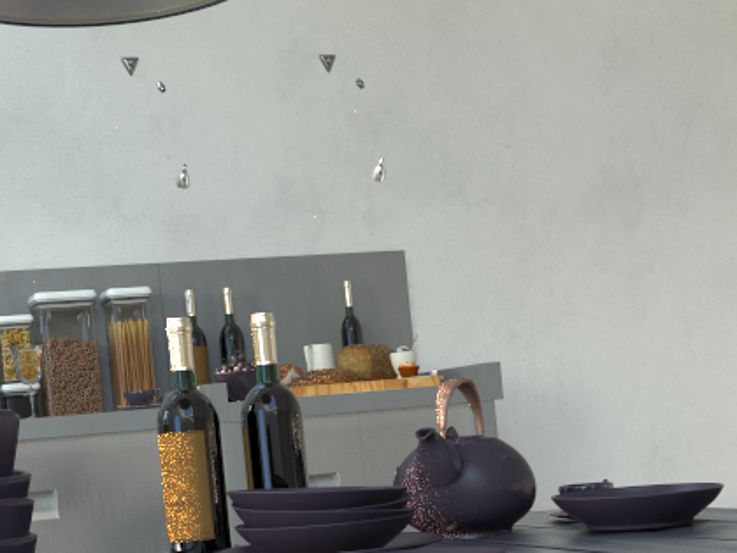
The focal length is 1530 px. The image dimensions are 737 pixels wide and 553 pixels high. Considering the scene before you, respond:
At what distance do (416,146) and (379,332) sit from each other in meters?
0.58

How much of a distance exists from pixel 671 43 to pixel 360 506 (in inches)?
141

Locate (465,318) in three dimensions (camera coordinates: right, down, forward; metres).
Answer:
(0.30, 0.13, 4.75)

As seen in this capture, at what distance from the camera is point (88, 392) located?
164 inches

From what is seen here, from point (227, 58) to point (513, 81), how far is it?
92 centimetres

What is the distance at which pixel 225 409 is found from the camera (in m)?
3.84

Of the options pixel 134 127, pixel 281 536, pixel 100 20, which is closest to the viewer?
pixel 281 536

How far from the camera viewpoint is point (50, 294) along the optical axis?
13.6 feet

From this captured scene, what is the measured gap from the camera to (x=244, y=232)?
452cm

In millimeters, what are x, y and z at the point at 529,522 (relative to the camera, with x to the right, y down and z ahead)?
(246, 382, 2385)

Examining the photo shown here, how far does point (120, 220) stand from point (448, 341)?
42.0 inches

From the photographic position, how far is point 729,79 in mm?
5201

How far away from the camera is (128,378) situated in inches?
166

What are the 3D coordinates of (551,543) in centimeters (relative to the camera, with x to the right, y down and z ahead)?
(24, 35, 199)

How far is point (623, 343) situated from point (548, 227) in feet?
1.44

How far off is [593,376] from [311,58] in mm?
1313

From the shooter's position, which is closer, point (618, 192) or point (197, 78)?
point (197, 78)

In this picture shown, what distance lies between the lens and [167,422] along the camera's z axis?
84.0 inches

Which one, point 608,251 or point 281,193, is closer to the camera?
point 281,193

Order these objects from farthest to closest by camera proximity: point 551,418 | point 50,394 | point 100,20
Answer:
1. point 551,418
2. point 50,394
3. point 100,20

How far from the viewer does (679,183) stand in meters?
5.09

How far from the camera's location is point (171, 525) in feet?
6.99
